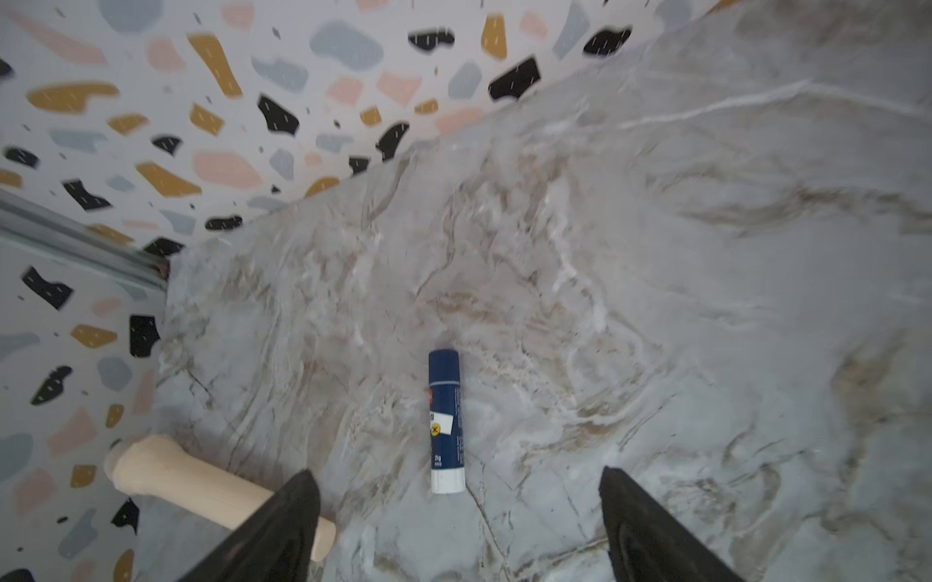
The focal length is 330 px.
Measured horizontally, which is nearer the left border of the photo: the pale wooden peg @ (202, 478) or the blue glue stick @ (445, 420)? the pale wooden peg
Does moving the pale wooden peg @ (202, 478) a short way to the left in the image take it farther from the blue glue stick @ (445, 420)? yes
